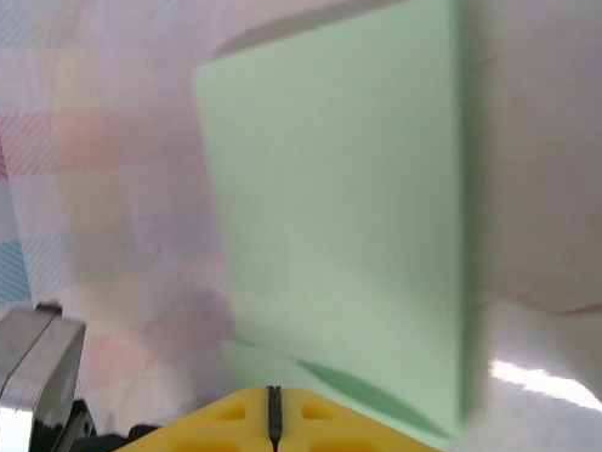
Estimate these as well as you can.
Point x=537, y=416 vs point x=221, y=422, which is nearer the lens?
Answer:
point x=221, y=422
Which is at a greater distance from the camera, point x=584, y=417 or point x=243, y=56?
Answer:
point x=243, y=56
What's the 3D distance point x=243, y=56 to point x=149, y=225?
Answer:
4.7 inches
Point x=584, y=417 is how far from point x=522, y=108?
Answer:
2.3 inches
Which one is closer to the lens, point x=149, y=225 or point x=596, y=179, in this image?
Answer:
point x=596, y=179
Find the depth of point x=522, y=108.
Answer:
3.6 inches
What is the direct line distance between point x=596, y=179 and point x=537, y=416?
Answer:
2.0 inches
